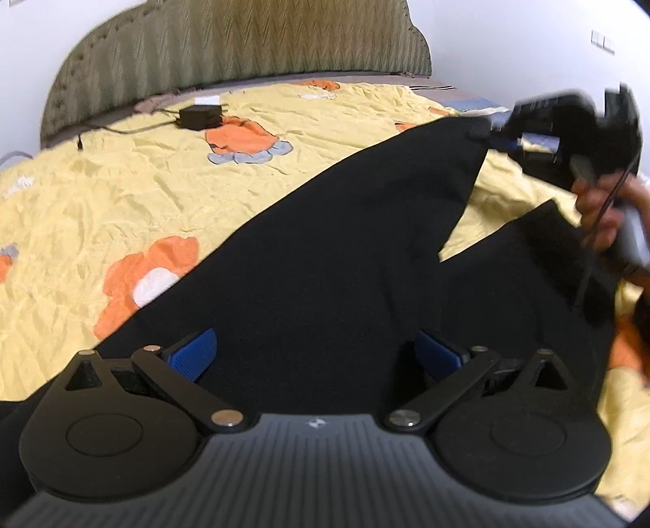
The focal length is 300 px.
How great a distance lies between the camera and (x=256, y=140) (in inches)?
14.24

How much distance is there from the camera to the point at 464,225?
0.25 meters

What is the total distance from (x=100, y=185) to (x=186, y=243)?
0.17 metres

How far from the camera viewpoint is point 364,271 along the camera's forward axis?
0.583ft

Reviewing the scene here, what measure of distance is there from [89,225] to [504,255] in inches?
14.16

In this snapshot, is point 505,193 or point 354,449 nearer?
point 354,449

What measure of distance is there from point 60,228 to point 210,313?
202 millimetres

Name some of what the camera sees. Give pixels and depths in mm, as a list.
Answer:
- black pants (325,252): 192 mm
- green headboard (228,44): 830 mm
- bed (101,195): 252 mm

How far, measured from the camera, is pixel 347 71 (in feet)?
4.21

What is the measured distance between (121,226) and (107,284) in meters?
0.07

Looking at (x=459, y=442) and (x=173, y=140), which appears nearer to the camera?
(x=459, y=442)

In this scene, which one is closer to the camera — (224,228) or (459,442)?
(459,442)

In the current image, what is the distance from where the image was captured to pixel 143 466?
40 millimetres

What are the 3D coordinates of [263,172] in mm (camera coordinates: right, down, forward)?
(-54, -82, 294)

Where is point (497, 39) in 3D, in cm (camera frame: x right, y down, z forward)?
(116.7, -139.3, 132.5)

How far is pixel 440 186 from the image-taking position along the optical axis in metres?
0.24

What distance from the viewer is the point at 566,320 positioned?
6.14 inches

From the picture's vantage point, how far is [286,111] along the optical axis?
0.47 m
